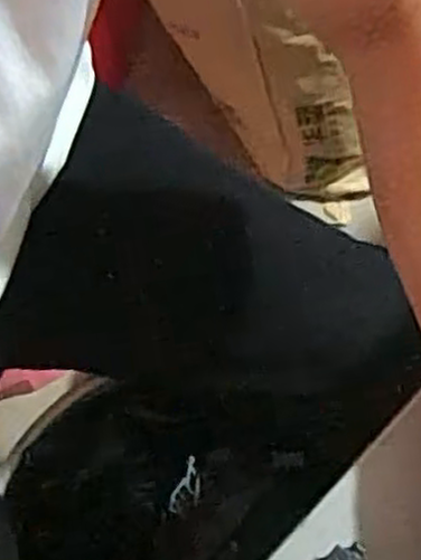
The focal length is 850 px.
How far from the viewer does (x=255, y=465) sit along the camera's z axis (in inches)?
21.16

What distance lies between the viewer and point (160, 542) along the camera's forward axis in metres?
0.526

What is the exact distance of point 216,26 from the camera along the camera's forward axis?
2.605 ft

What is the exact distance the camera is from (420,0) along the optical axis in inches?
13.55

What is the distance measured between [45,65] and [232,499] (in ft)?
1.091

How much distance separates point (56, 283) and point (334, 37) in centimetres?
26.5

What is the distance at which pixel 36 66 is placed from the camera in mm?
282

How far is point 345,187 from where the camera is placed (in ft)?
3.362

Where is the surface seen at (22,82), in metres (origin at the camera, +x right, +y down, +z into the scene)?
(-0.062, -0.066, 0.283)

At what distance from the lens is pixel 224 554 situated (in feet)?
1.696

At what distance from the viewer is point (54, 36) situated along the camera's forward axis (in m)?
0.277

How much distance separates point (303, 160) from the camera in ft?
3.203

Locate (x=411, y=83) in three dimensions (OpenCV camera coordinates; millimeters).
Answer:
(79, -77, 343)

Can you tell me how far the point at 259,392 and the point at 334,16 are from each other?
266 millimetres

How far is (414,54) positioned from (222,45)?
19.47 inches

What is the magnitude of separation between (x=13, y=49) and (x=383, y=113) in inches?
6.28

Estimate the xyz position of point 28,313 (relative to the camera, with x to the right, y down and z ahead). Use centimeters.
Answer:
(-11.7, 2.2, 54.2)
